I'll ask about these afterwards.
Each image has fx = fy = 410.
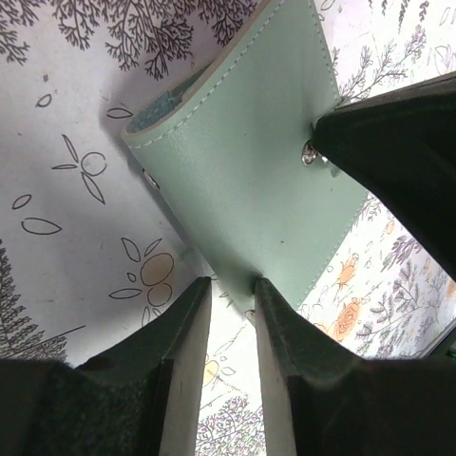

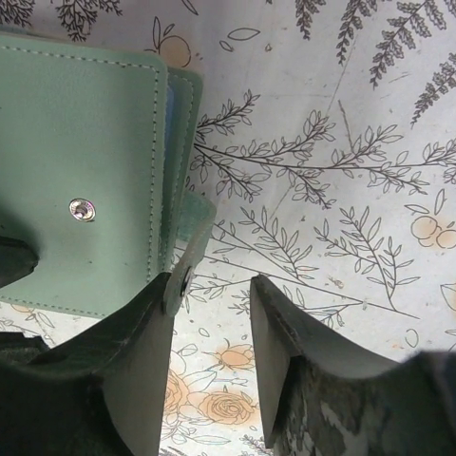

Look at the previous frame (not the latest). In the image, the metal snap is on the right.
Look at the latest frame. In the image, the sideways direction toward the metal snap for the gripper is left.
